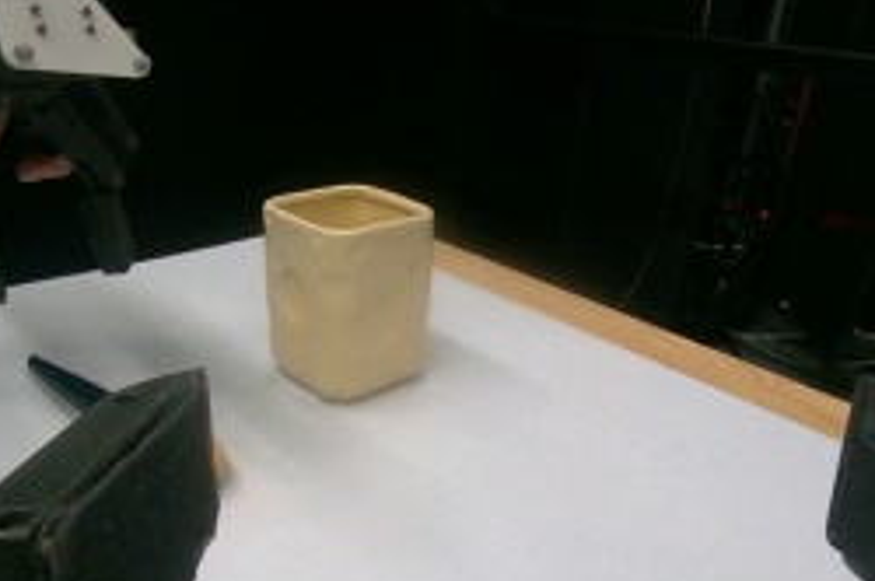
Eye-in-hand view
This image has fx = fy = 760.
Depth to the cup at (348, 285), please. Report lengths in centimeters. ~41.6 cm.
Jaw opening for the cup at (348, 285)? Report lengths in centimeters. ~9.6 cm.
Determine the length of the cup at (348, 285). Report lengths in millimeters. ~138 mm.
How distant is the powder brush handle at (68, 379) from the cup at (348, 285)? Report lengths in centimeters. ~17.5 cm.
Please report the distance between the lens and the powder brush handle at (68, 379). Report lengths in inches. ~17.3 in.
